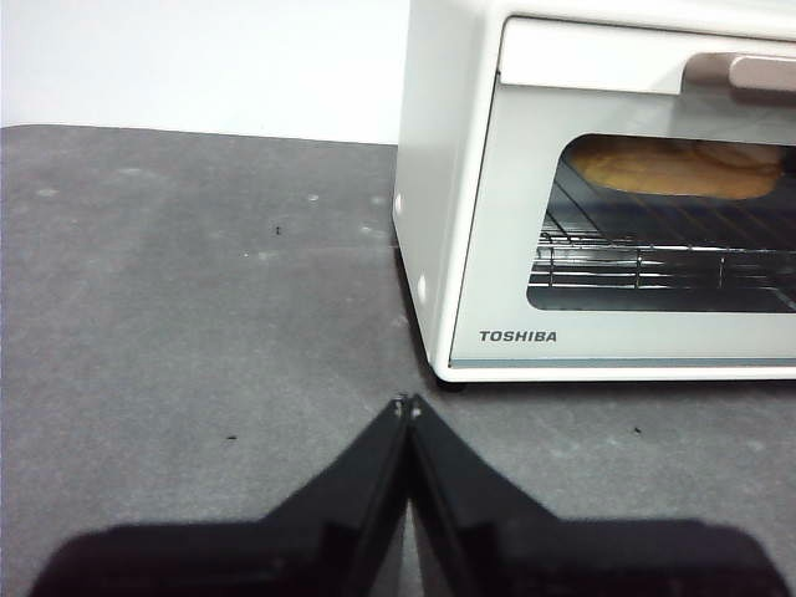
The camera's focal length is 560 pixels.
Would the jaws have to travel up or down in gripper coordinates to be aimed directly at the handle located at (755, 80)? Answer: up
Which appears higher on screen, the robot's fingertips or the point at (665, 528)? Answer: the robot's fingertips
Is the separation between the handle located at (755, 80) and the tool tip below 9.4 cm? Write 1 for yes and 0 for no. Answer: 0
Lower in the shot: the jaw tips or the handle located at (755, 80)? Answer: the jaw tips
